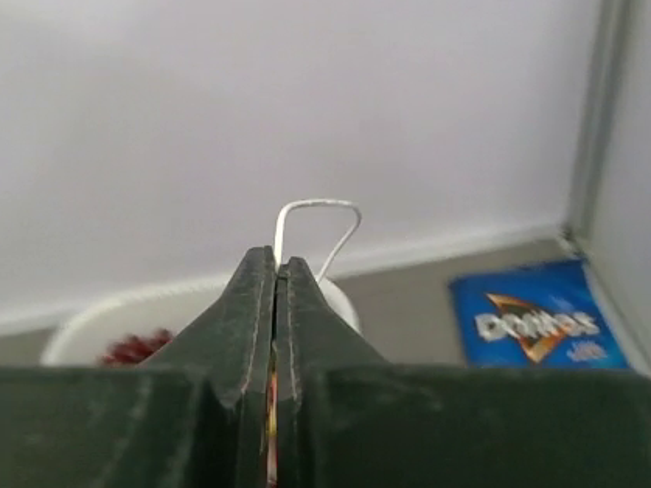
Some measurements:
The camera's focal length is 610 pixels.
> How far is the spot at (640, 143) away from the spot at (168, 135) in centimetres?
55.0 centimeters
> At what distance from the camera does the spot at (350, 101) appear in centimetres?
72.1 centimeters
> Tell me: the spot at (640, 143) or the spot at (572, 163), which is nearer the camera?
the spot at (640, 143)
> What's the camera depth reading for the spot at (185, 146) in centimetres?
73.7 centimeters
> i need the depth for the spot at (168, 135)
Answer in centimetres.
72.3 centimeters
